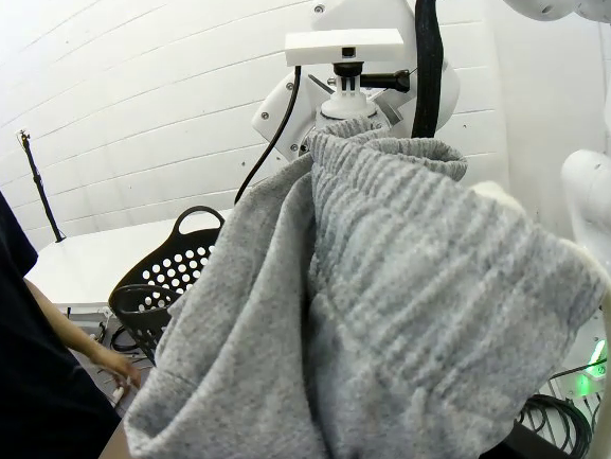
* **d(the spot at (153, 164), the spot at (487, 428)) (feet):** 6.6
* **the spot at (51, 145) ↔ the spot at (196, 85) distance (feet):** 3.4
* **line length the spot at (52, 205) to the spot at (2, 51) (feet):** 3.5
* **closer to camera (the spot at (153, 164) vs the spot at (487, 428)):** spot at (487, 428)
